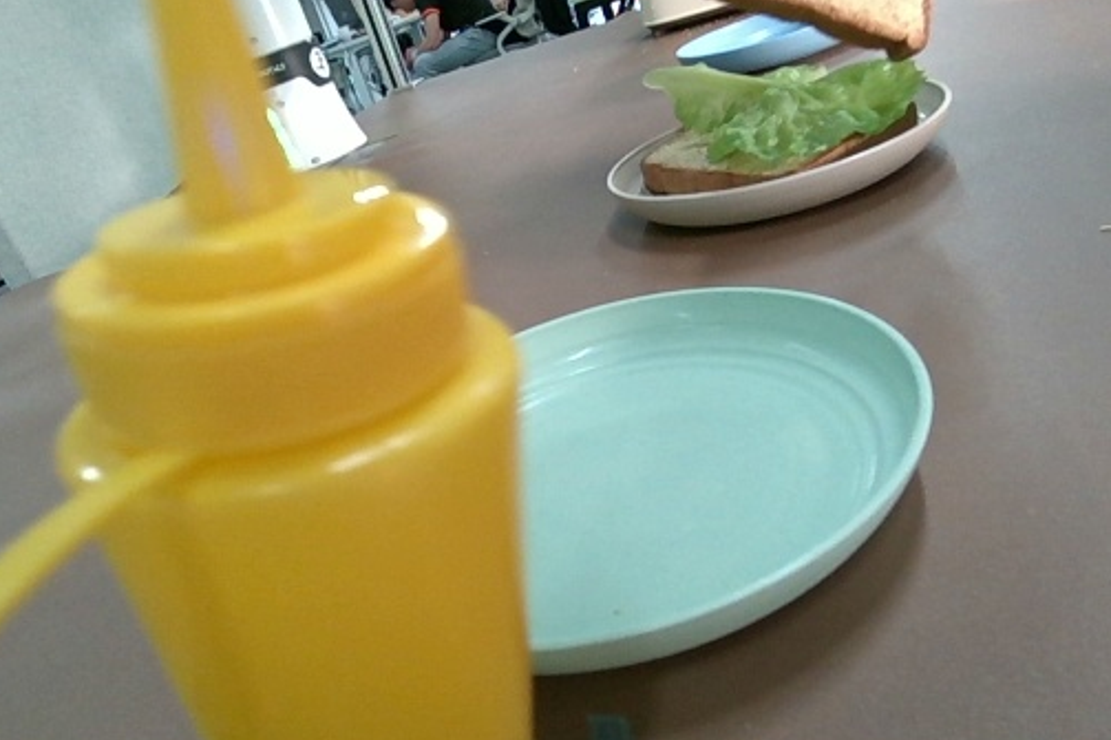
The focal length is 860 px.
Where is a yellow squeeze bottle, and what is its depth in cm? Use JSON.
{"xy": [272, 325], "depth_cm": 6.7}
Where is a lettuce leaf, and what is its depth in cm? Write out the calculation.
Pixel: (771, 120)
Endpoints: (680, 118), (905, 112)
Apparent size = √((905 - 680)² + (118 - 112)²) = 225 px
Physical size ≈ 13.6 cm
Depth = focal length × physical size / apparent size = 860 × 13.6 / 225 = 52.0 cm
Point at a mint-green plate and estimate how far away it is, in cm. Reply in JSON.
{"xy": [723, 436], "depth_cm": 29.2}
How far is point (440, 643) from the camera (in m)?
0.083
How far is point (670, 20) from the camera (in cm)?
117.1
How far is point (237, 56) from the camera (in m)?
0.068
